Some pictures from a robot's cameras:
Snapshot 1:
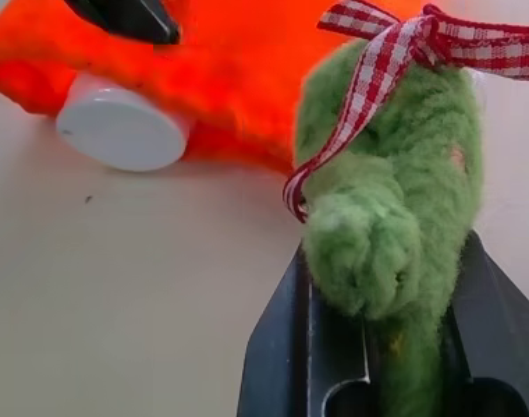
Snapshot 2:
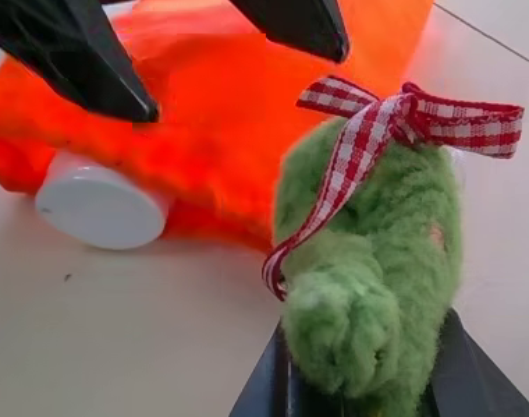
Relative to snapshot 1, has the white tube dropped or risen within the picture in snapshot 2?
Dropped.
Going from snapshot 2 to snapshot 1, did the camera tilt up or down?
Down.
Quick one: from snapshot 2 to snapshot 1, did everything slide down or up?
Up.
